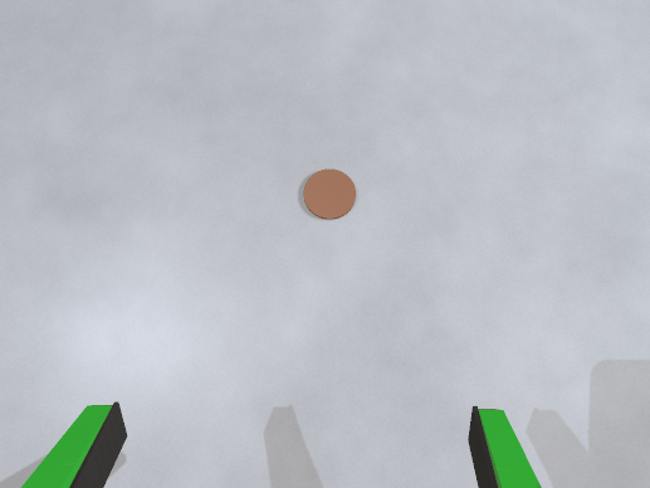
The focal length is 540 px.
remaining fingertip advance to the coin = 116 mm
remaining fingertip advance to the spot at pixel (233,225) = 107 mm
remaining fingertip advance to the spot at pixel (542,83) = 158 mm
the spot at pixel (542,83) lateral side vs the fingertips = Right
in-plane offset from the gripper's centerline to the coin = 3 mm right, then 9 mm up
